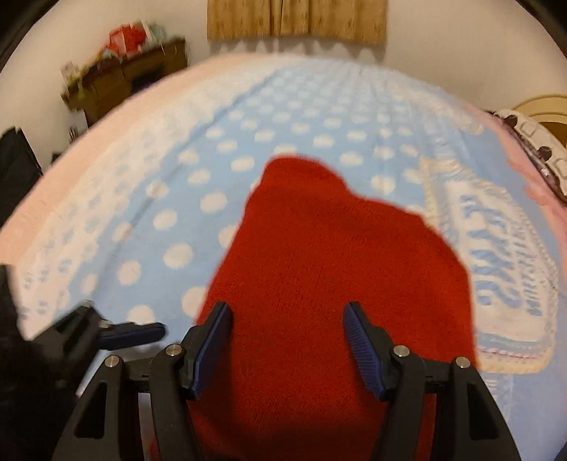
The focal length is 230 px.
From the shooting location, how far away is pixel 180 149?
0.297 m

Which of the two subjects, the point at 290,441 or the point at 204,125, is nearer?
the point at 290,441

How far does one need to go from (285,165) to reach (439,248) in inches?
6.72

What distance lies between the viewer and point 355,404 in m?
0.090

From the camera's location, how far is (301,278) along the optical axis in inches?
5.58

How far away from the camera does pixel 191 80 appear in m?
0.589

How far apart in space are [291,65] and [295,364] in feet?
2.895

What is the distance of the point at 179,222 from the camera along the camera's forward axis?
0.209 metres

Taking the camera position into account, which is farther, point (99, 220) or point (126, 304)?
point (99, 220)

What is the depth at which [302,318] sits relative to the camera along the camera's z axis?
125 millimetres

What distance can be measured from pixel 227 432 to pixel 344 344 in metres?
0.084

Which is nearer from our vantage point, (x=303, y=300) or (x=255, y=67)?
(x=303, y=300)

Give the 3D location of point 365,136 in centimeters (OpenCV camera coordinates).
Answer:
(12.6, -14.7, 31.2)

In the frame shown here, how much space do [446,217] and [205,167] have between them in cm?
29.9

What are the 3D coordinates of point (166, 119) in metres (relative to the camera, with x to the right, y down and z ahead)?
(-0.237, -0.233, 0.377)

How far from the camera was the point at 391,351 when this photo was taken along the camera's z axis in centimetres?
6.8

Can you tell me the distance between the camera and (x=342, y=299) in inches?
5.27

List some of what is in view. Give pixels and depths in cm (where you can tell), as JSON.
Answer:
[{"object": "lettered panel", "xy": [496, 273]}, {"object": "cluttered wooden cabinet", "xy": [126, 75]}, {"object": "red garment", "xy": [320, 270], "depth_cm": 14.6}]
